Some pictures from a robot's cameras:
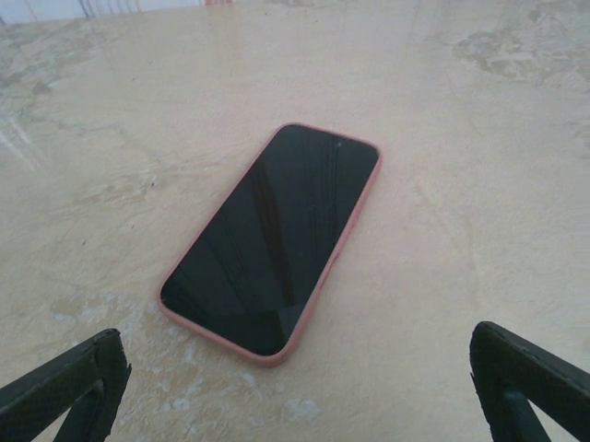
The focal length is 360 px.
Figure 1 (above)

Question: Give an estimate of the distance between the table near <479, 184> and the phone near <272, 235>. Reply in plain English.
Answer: The actual distance between the table near <479, 184> and the phone near <272, 235> is close to 13.3 cm.

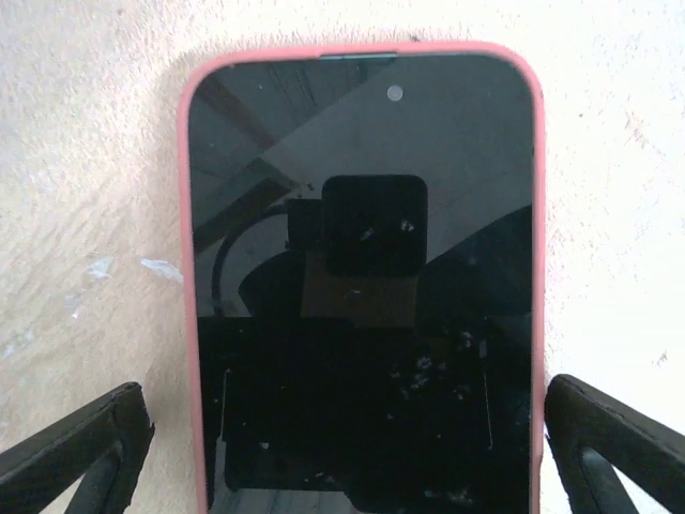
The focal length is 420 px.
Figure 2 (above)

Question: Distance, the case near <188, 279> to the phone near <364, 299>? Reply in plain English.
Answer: The distance from the case near <188, 279> to the phone near <364, 299> is 3.7 cm.

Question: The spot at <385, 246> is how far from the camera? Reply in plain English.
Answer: The range from the camera to the spot at <385, 246> is 8.6 cm.

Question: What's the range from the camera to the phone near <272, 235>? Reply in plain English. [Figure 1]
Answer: The phone near <272, 235> has a depth from the camera of 19.5 cm.

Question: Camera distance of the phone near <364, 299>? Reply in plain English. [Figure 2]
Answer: The depth of the phone near <364, 299> is 8.7 cm.

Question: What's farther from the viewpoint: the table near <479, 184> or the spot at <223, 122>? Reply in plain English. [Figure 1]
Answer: Of the table near <479, 184> and the spot at <223, 122>, the one farther from the camera is the spot at <223, 122>.

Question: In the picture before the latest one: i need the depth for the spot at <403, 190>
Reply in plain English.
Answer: The spot at <403, 190> lies at roughly 22.1 cm from the camera.

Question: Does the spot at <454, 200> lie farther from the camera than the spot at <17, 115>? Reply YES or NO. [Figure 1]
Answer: NO

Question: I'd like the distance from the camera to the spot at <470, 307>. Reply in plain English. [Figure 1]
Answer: The spot at <470, 307> has a depth from the camera of 17.6 cm.

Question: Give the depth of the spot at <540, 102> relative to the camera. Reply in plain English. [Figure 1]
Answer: The spot at <540, 102> sits 26.6 cm from the camera.

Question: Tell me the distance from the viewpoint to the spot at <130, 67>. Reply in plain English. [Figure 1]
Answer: From the lens, the spot at <130, 67> is about 31.9 cm away.

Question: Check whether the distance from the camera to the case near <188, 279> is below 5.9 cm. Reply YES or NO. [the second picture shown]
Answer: NO

